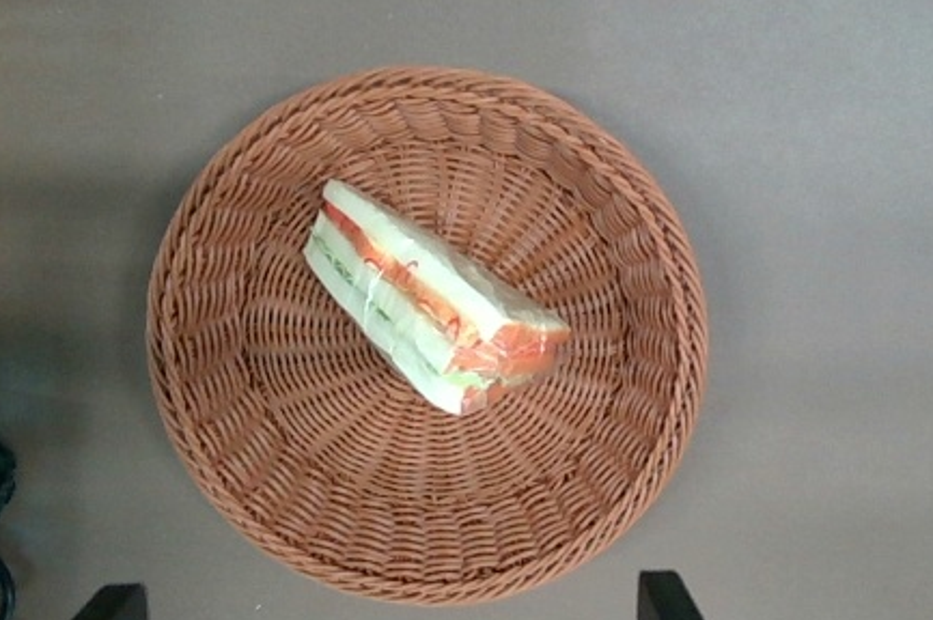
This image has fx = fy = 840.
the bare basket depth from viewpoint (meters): 0.50
